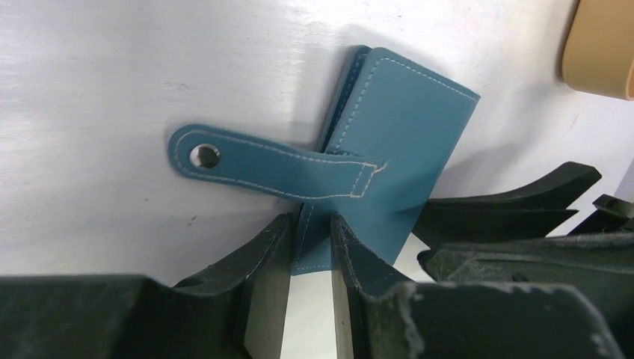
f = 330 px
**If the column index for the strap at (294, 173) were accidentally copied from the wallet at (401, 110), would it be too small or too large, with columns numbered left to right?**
Too large.

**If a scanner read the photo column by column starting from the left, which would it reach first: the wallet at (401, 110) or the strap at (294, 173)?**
The strap.

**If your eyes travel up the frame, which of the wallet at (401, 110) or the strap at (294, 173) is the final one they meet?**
The wallet.

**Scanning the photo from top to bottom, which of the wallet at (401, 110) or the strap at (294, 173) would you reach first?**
The wallet.

